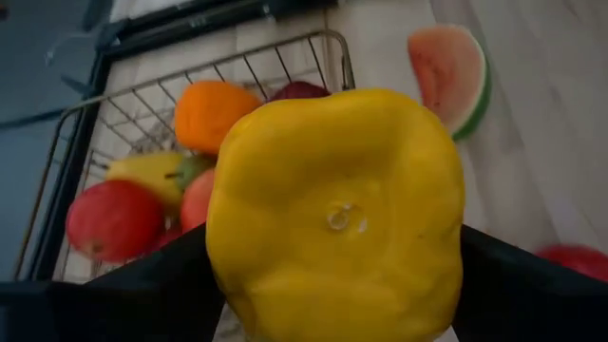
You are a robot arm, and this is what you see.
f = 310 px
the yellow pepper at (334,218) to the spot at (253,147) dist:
2.7 cm
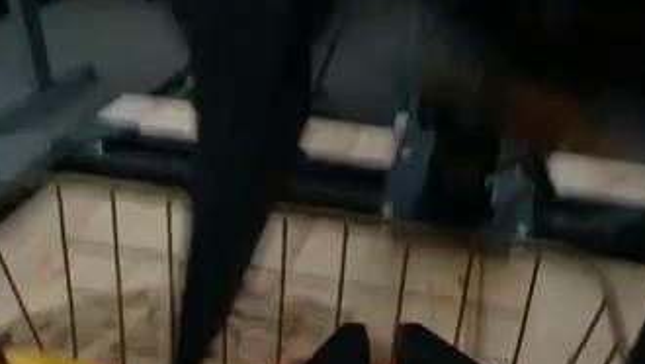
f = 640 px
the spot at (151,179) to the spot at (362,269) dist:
22.3 cm
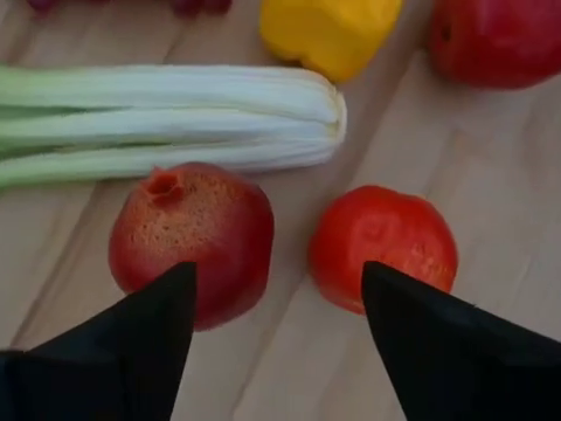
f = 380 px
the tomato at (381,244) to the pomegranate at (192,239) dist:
8.8 cm
